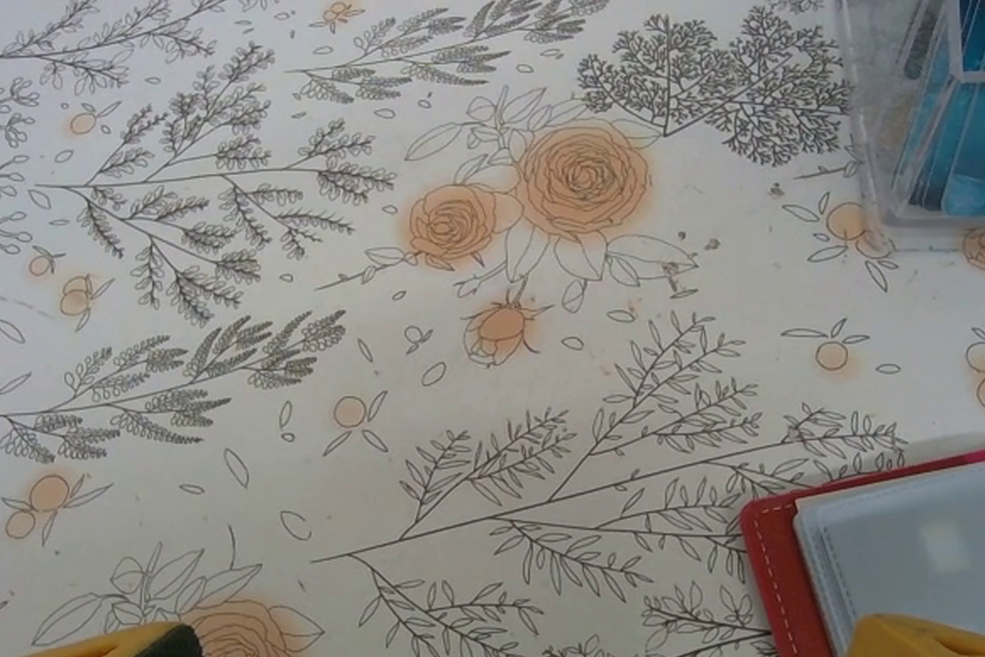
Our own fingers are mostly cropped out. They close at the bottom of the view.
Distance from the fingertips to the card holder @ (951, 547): 118 millimetres.
